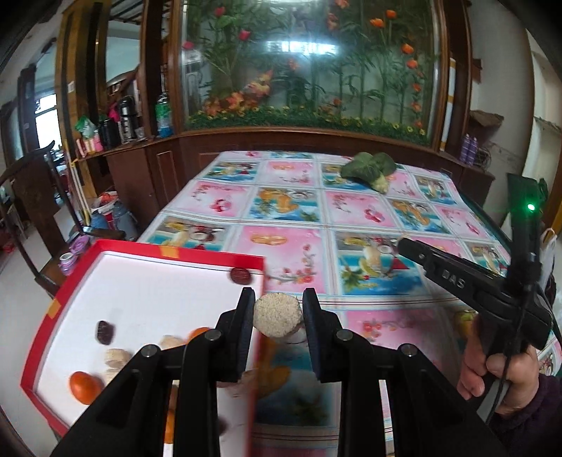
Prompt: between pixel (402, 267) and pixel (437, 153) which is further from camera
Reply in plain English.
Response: Between pixel (402, 267) and pixel (437, 153), the more distant from the lens is pixel (437, 153).

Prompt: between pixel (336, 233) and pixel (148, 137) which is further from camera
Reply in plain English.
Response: Between pixel (336, 233) and pixel (148, 137), the more distant from the lens is pixel (148, 137).

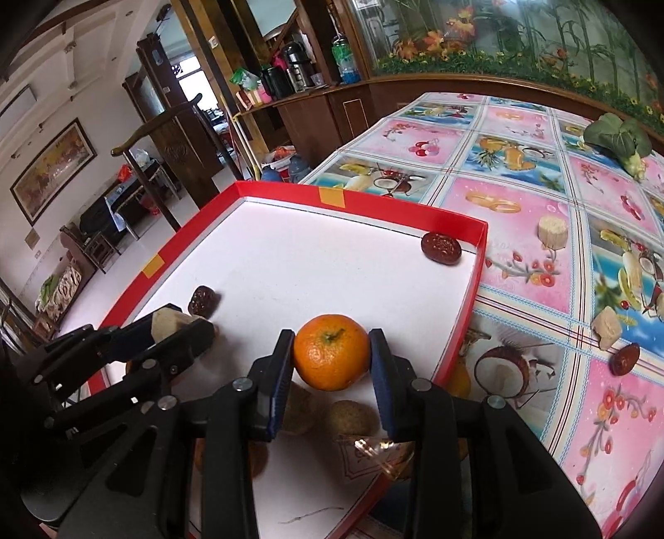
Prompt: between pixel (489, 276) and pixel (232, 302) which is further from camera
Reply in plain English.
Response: Between pixel (489, 276) and pixel (232, 302), the more distant from the lens is pixel (232, 302).

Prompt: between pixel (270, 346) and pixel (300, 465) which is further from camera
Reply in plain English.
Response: Between pixel (270, 346) and pixel (300, 465), the more distant from the lens is pixel (270, 346).

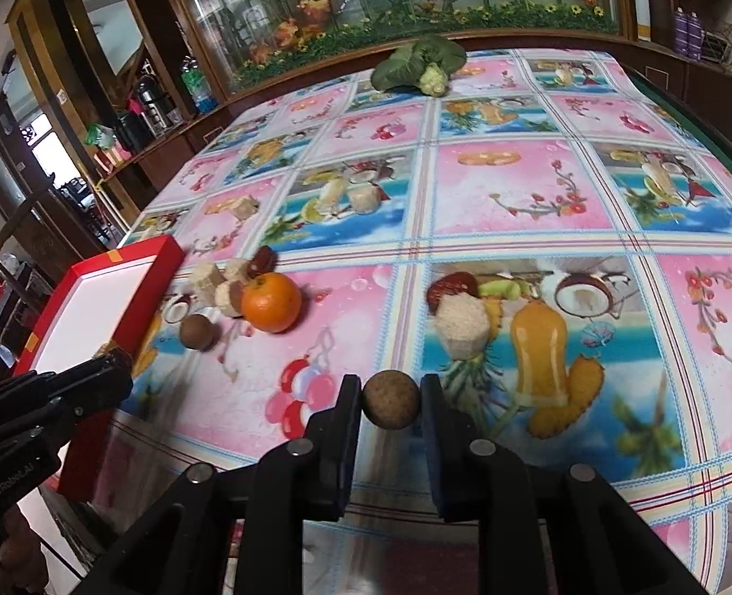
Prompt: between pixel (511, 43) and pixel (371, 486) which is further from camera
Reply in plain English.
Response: Between pixel (511, 43) and pixel (371, 486), the more distant from the lens is pixel (511, 43).

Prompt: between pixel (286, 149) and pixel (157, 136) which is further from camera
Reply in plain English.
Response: Between pixel (286, 149) and pixel (157, 136), the more distant from the lens is pixel (157, 136).

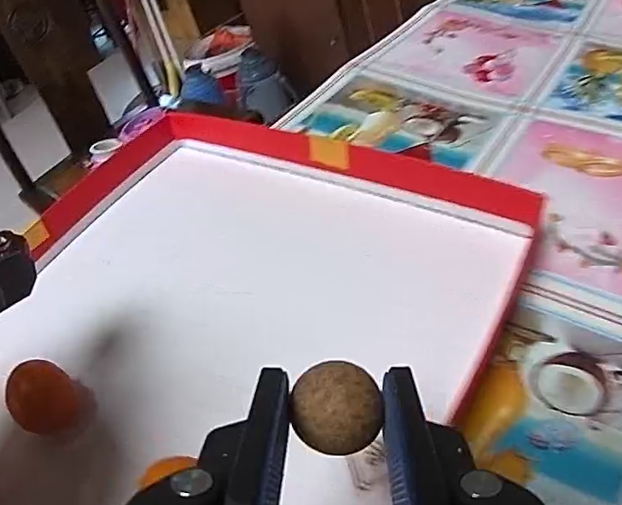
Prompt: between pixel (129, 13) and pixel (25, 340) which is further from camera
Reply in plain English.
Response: Between pixel (129, 13) and pixel (25, 340), the more distant from the lens is pixel (129, 13).

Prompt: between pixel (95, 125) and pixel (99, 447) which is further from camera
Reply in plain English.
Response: Between pixel (95, 125) and pixel (99, 447), the more distant from the lens is pixel (95, 125).

